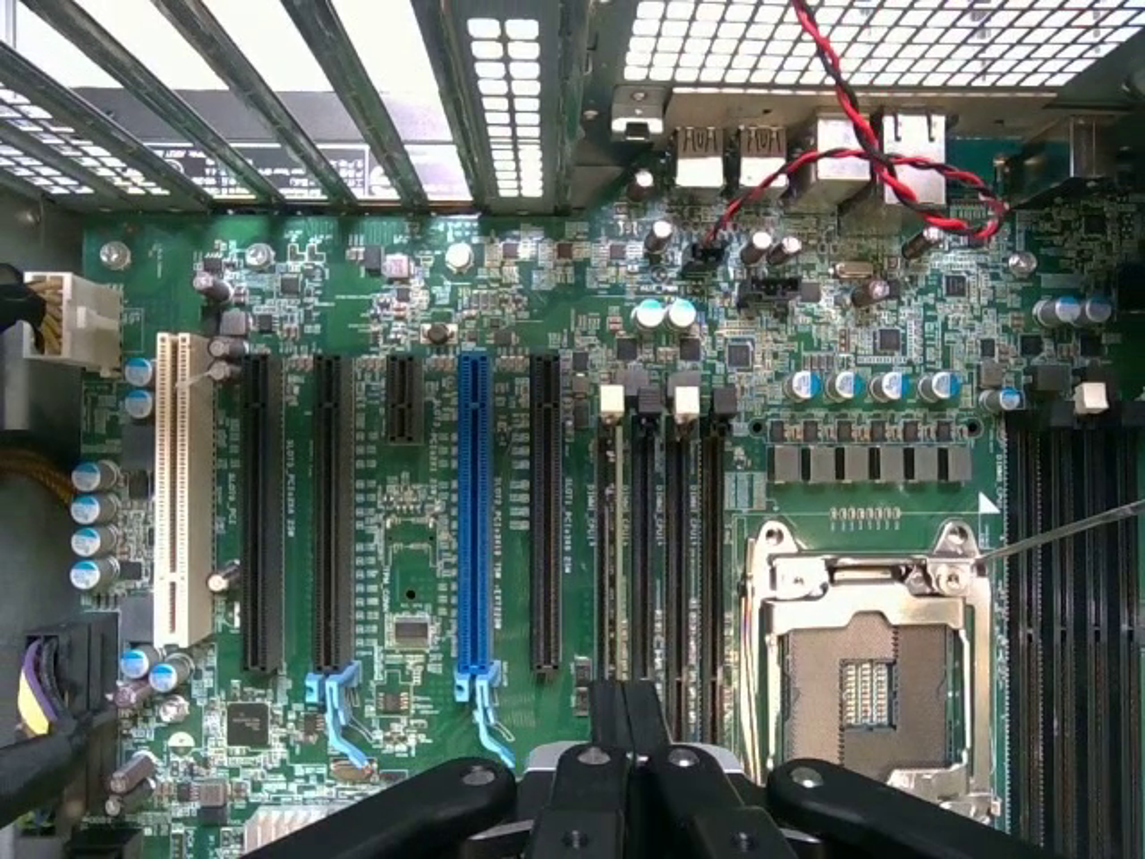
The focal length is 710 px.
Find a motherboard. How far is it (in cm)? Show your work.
Position in the image: (442, 473)
Endpoints: (78, 539), (1009, 505)
Size in pixels = sqrt((1009 - 78)^2 + (539 - 505)^2) = 932 px
True size: about 27.2 cm
Distance = focal length * true size / size in pixels = 710 * 27.2 / 932 = 20.7 cm
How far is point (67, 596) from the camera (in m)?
0.200
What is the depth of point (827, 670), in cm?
20.8
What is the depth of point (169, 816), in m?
0.202
